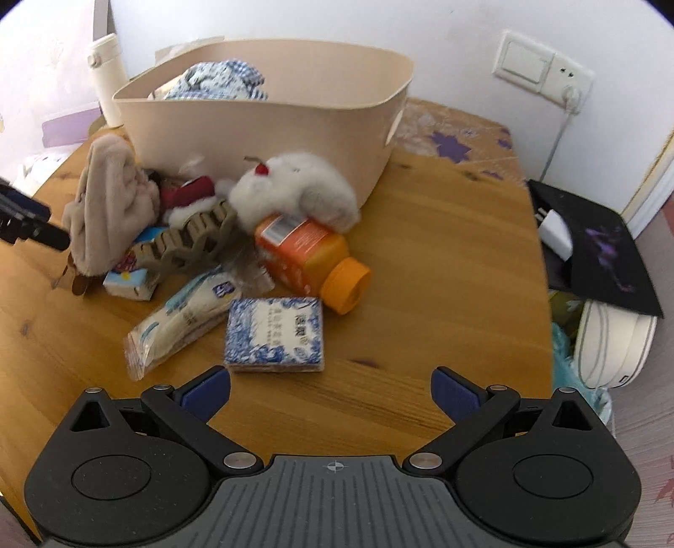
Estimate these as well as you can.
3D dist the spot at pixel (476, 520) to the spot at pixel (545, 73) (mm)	570
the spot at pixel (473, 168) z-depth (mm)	341
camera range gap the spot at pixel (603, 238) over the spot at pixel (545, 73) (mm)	66
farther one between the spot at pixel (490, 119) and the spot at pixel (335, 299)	spot at pixel (490, 119)
